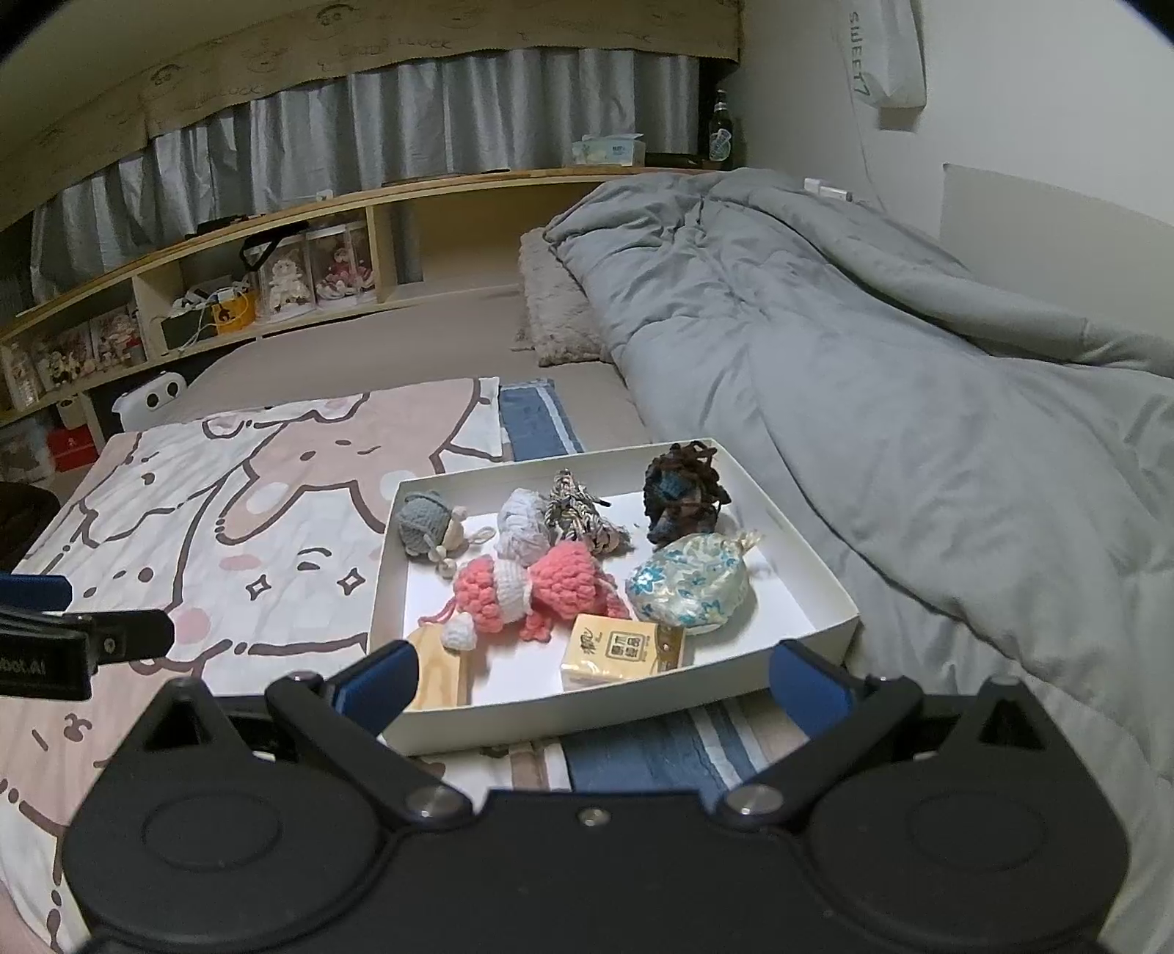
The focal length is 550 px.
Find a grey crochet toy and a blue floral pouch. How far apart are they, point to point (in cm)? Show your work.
Grey crochet toy: pixel (430, 528), depth ≈ 44.5 cm
Blue floral pouch: pixel (695, 581), depth ≈ 38.7 cm
Difference in the image plane ≈ 21.4 cm
Depth difference = 44.5 - 38.7 = 5.8 cm
Total distance = sqrt(difference in the image plane^2 + depth difference^2) = sqrt(21.4^2 + 5.8^2) = 22.2 cm
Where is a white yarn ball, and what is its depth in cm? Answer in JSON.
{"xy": [523, 538], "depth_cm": 43.2}
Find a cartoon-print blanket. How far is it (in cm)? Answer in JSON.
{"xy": [242, 525], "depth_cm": 51.0}
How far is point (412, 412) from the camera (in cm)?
71.3
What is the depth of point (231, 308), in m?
1.131
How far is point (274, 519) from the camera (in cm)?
52.4
